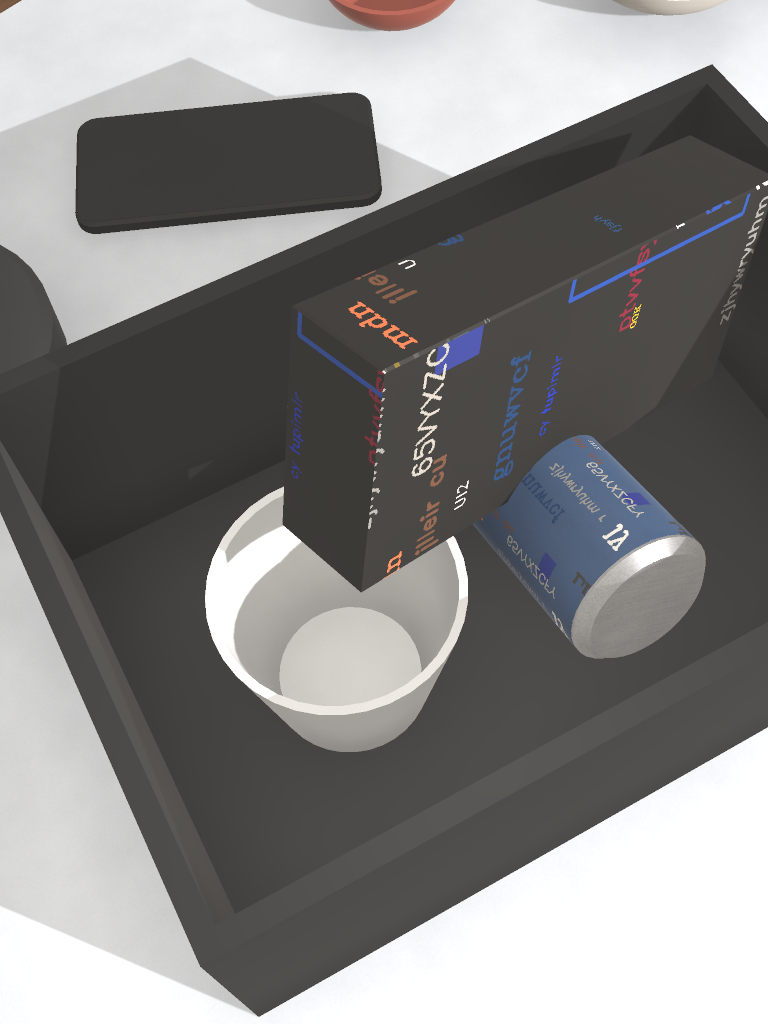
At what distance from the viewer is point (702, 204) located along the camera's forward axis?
1.324ft

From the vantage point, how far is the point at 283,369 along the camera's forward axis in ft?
1.53

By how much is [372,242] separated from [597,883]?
24.1 cm

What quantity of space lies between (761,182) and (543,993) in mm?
287

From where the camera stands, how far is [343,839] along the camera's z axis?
0.44 meters

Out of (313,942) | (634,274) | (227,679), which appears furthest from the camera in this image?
(227,679)

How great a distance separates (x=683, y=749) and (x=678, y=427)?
0.16 meters

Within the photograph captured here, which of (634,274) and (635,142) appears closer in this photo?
(634,274)

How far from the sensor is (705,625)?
0.48 meters

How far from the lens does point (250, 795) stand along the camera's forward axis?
1.486 feet

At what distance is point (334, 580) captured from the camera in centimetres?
46.7

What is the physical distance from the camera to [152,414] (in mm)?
449

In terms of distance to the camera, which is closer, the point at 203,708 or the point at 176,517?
the point at 203,708

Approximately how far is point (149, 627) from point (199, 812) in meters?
0.08

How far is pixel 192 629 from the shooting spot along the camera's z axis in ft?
1.59

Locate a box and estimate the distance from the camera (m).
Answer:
(508, 351), 0.361 m

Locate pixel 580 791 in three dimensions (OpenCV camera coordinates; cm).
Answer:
(6.1, 8.6, 37.9)

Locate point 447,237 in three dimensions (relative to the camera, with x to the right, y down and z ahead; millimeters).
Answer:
(23, -101, 451)
